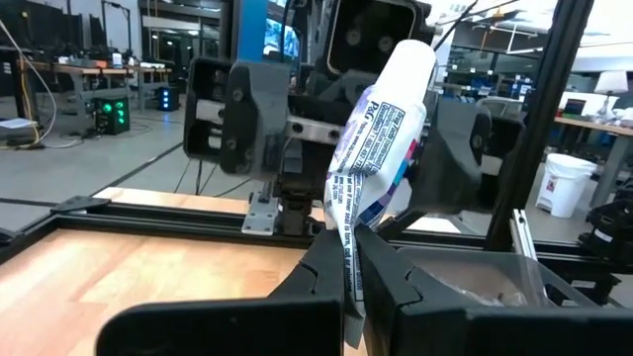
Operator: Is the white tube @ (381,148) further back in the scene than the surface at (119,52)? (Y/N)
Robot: N
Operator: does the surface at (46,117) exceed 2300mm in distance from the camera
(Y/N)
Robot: Y
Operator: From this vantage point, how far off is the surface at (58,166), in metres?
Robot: 2.894m
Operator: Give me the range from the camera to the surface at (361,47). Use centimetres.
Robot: 18.5cm
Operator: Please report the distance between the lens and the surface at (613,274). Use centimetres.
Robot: 58.7cm
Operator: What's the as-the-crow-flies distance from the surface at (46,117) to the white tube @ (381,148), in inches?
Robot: 193.8in
